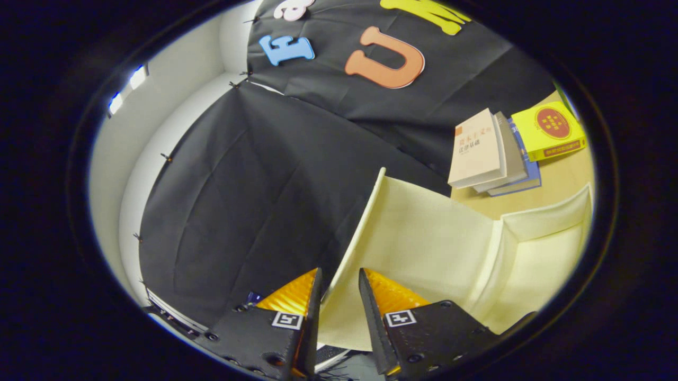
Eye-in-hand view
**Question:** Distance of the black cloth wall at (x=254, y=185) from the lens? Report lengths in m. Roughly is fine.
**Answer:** 0.78 metres.

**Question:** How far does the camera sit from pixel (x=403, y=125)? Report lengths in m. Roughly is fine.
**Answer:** 0.73 metres.

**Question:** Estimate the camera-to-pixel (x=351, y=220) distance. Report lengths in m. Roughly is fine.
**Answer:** 0.86 metres.

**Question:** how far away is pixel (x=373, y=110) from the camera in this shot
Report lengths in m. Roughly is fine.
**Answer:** 0.74 metres.

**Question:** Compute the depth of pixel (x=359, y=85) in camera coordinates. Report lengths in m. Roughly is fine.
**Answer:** 0.65 metres.

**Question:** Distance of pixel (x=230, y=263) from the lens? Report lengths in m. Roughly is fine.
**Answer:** 0.65 metres.

